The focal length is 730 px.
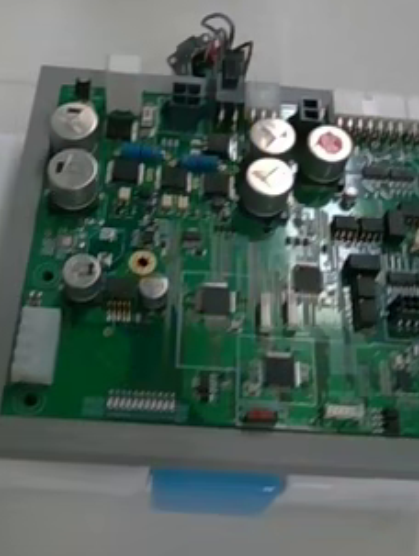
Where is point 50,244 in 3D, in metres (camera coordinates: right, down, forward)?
(-0.057, -0.012, 0.260)

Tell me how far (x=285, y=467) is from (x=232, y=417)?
2.3 centimetres

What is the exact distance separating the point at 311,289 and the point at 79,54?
311 mm

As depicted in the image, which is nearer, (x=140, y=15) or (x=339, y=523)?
(x=339, y=523)

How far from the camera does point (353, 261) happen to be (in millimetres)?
262

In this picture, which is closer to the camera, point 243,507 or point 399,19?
point 243,507

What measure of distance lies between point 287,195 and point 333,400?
7.6cm

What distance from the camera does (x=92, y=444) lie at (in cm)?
23.0

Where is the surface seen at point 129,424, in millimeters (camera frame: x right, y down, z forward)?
(-25, 46, 234)

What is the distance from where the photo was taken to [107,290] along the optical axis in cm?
25.0

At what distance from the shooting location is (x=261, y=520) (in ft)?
1.204

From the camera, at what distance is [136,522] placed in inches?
14.23

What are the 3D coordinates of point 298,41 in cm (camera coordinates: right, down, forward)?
(6.7, -17.7, 52.4)

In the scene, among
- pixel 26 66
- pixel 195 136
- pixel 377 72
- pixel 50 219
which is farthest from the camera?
pixel 377 72

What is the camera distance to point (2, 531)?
353mm

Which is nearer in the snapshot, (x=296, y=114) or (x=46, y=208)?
(x=46, y=208)

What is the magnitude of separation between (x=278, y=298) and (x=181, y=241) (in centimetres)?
4.1

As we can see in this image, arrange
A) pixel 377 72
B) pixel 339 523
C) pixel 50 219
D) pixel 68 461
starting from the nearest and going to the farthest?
pixel 68 461 → pixel 50 219 → pixel 339 523 → pixel 377 72

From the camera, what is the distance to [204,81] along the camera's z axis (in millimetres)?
297

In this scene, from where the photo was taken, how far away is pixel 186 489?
275 millimetres

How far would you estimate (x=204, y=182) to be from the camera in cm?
27.7

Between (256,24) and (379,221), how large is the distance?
307mm
